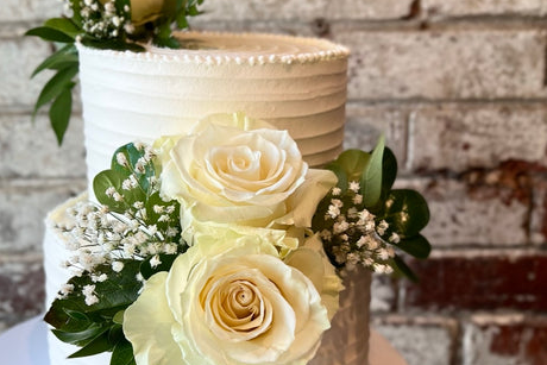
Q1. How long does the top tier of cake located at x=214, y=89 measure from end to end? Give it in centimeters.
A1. about 16.3 cm

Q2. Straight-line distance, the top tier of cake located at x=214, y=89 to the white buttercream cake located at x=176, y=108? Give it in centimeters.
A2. about 2.6 cm

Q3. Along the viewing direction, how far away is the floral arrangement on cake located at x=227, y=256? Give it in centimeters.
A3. about 61.0 cm

